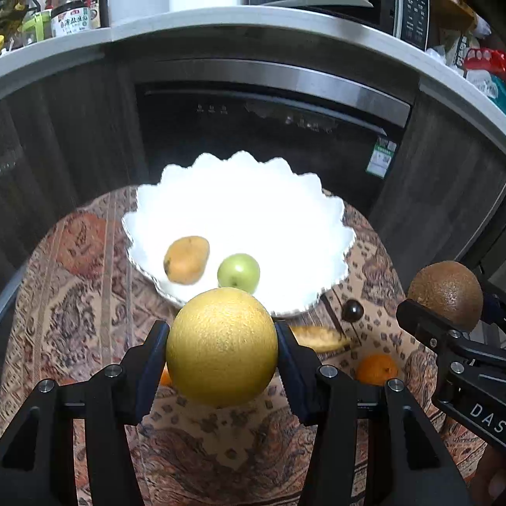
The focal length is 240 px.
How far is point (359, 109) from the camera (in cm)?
31.3
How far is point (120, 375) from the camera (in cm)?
7.2
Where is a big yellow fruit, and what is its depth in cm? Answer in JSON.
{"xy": [222, 347], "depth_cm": 9.0}
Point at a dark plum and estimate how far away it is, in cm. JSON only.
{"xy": [354, 310], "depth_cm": 24.8}
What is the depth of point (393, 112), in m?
0.278
